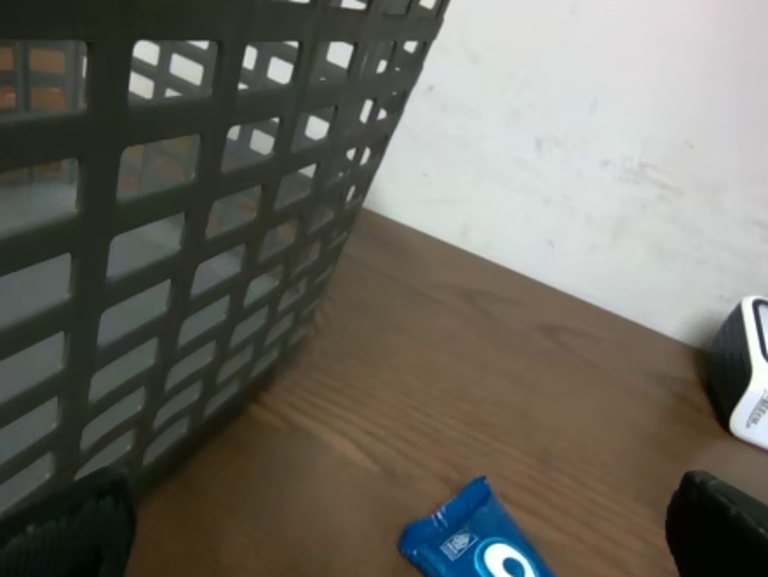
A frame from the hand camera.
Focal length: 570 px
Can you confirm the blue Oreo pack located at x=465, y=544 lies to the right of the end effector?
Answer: Yes
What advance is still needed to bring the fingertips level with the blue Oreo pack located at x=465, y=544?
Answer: Still 123 millimetres.
